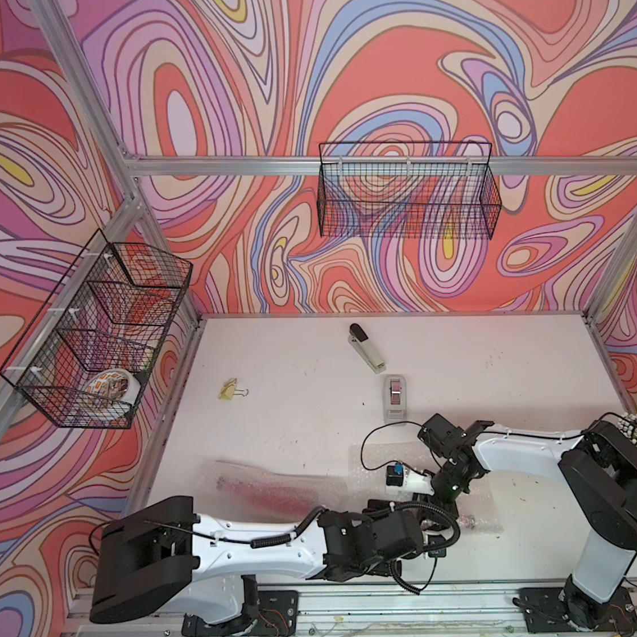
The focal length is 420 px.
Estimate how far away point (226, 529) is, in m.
0.475
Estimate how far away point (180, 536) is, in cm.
47.6
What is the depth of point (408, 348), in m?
1.146
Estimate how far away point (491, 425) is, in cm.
68.3
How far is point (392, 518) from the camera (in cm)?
60.6
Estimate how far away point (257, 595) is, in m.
0.672
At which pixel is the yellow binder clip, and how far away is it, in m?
(229, 389), 1.040 m
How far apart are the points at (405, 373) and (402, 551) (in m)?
0.543
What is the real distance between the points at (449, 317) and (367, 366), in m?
0.320
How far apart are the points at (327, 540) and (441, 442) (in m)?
0.280
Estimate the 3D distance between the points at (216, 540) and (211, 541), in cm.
0.5
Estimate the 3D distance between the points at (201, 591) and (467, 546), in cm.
50.5
